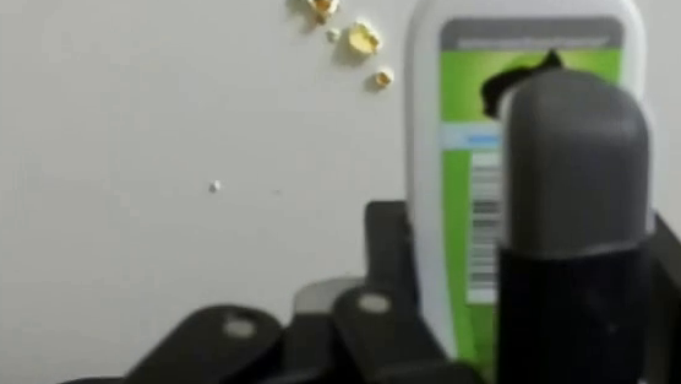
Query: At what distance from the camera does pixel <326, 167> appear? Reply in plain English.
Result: The range from the camera to pixel <326, 167> is 31.5 centimeters.
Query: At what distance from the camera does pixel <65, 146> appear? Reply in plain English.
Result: The range from the camera to pixel <65, 146> is 32.1 centimeters.
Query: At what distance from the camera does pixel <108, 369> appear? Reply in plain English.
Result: The range from the camera to pixel <108, 369> is 35.2 centimeters.
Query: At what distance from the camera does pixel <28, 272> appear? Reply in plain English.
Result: The range from the camera to pixel <28, 272> is 34.0 centimeters.
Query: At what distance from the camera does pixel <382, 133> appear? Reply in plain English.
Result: The range from the camera to pixel <382, 133> is 30.8 centimeters.
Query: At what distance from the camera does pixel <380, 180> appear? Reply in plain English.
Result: The range from the camera to pixel <380, 180> is 31.5 centimeters.
